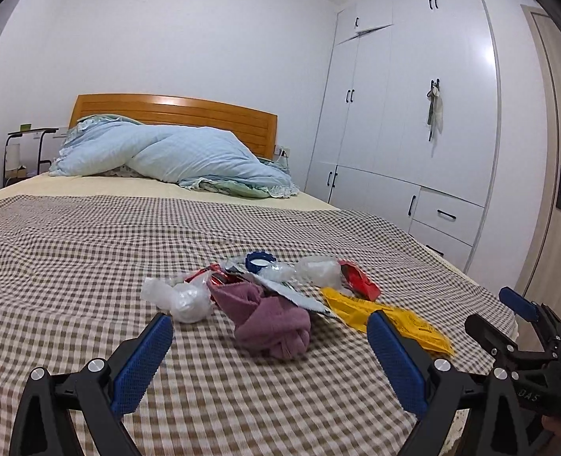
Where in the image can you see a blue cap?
(258, 260)

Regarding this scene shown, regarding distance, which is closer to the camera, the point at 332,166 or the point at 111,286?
the point at 111,286

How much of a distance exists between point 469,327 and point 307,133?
2.309 m

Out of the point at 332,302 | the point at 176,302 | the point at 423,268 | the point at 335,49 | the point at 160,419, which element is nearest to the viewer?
the point at 160,419

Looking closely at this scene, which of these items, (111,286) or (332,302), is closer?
(111,286)

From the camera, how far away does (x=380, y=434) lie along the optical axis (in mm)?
134

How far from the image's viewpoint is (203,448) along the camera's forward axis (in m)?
0.103

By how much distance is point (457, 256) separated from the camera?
39.50 inches

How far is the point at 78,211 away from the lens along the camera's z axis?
1.571 ft

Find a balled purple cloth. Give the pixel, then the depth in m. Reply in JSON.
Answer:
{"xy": [272, 320], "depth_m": 0.204}

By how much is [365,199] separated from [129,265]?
1.602 meters

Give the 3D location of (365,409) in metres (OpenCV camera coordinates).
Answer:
(0.079, 0.159, 0.163)

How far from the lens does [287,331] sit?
20.5cm

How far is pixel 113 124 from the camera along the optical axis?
1209 millimetres

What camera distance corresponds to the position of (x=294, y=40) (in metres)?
1.861

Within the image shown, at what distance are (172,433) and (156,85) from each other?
7.069 ft

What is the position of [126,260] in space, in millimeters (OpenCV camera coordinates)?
(-237, 46, 319)

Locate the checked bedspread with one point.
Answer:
(55, 257)

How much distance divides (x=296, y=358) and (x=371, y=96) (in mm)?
1901

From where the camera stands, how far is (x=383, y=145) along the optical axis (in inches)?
58.86
